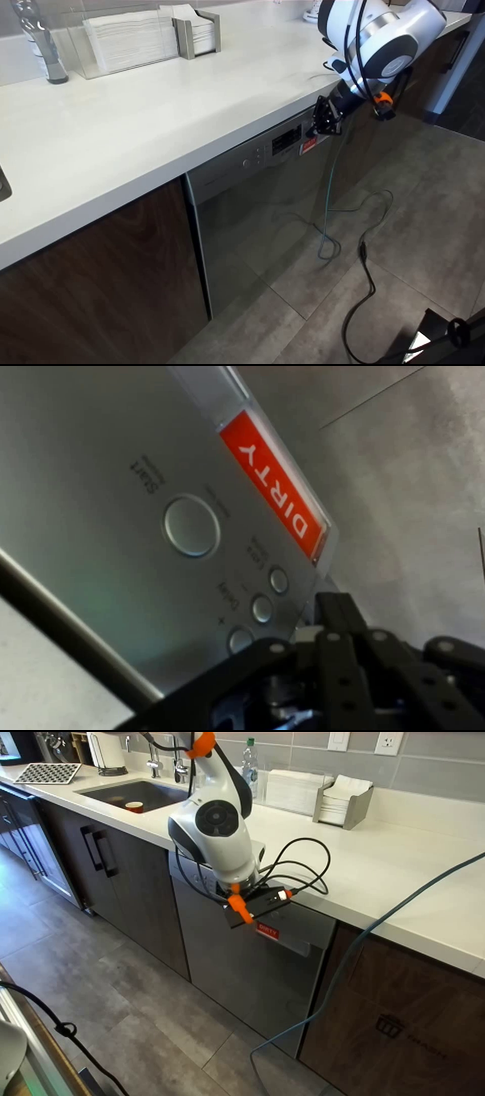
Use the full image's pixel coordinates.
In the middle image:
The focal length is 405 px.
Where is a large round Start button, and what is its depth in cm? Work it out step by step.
Pixel: (192, 526)
Edge pixels: (179, 497), (202, 555)
Span in pixels = sqrt((202 - 179)^2 + (555 - 497)^2) = 62 px
Physical span: about 2.1 cm
Depth = focal length * physical span / span in pixels = 405 * 2.1 / 62 = 13.7 cm
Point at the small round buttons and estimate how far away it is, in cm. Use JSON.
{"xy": [262, 609], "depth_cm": 15.1}
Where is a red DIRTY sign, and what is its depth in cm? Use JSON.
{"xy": [274, 485], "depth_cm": 19.2}
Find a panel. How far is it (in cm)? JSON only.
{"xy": [73, 449], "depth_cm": 11.4}
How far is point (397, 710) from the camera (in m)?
0.10
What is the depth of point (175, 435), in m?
0.14
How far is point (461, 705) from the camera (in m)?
0.09
